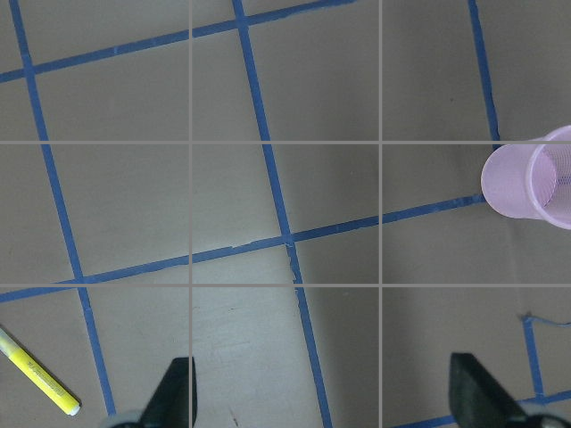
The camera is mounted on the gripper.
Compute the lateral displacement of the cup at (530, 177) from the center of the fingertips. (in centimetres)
19.3 cm to the right
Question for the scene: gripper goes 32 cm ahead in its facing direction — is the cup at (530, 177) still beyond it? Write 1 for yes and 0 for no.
0
